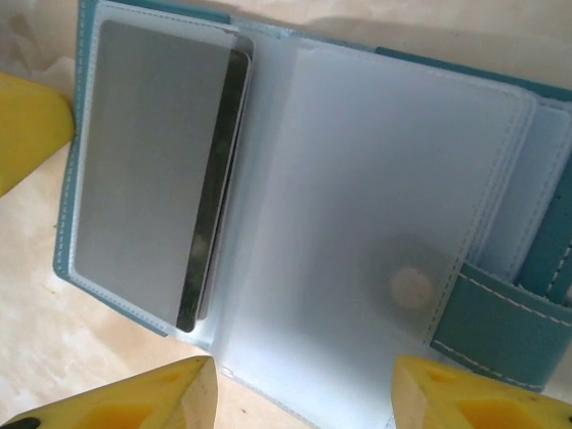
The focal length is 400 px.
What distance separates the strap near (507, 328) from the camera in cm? 8.5 cm
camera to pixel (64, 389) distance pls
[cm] 17.9 cm
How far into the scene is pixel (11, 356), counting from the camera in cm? 19.3 cm
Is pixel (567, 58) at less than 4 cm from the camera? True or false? false
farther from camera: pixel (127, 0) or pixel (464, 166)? pixel (127, 0)
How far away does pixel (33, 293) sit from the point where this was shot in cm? 17.7 cm
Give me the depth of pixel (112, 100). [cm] 12.6 cm
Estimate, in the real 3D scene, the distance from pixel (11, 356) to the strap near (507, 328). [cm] 21.3 cm
